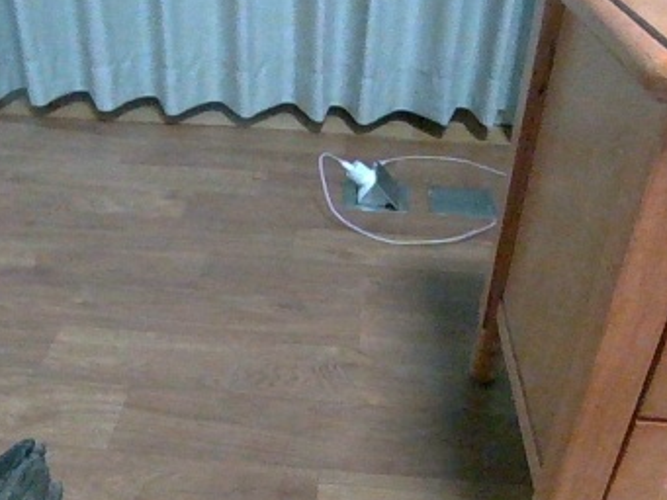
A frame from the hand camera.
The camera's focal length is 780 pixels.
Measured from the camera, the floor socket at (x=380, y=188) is 153.5 centimetres away.
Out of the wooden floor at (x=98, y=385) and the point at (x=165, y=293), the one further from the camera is the point at (x=165, y=293).
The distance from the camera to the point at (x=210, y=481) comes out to 82.8 centimetres.
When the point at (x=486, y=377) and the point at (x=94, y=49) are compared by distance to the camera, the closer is the point at (x=486, y=377).
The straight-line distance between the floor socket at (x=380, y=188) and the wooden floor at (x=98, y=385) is 74.9 centimetres.
